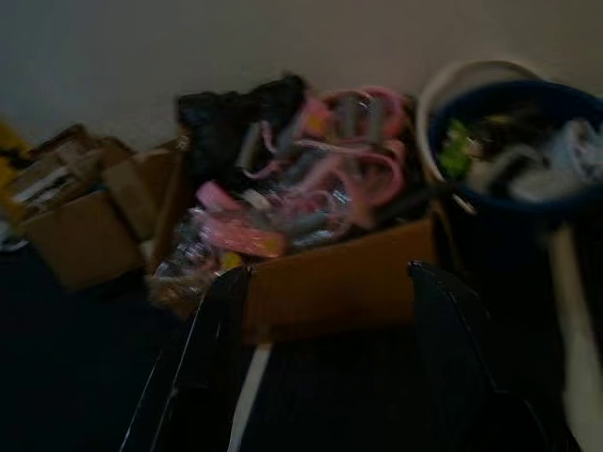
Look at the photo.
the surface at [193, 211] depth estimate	73.0 centimeters
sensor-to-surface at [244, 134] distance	80.9 centimeters
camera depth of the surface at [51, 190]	101.3 centimeters
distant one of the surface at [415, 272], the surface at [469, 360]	The surface at [415, 272]
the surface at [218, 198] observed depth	71.6 centimeters
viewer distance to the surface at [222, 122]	80.4 centimeters
